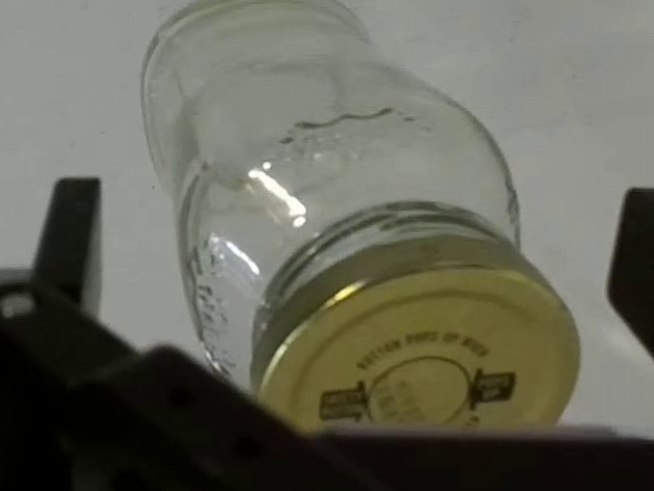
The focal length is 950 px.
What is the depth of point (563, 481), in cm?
9.0
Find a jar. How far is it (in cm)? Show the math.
Pixel: (333, 136)
Edge pixels: (180, 261), (511, 178)
Span in pixels = √((511 − 180)² + (261 − 178)²) = 341 px
Actual span ≈ 7.8 cm
Distance = focal length × actual span / span in pixels = 950 × 7.8 / 341 = 21.7 cm
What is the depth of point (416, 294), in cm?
17.7
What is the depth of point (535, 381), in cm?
19.0
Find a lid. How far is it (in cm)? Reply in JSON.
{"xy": [418, 345], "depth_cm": 18.2}
